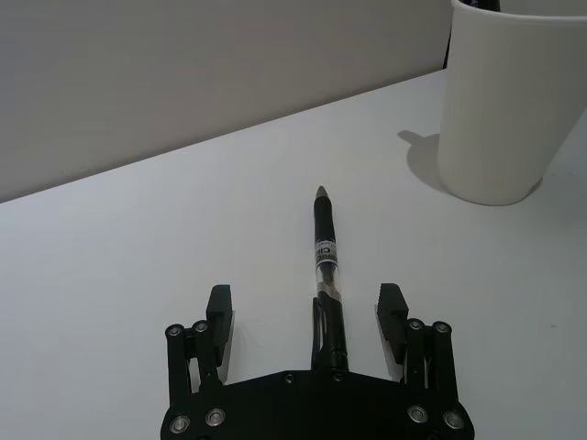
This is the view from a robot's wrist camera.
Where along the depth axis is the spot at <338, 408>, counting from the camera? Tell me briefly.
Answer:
Looks like 10.9cm.
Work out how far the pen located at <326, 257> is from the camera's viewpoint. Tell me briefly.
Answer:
Depth: 19.5cm.
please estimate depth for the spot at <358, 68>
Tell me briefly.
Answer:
36.6cm.
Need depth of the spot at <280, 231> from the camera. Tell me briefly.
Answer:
Somewhere near 22.8cm.
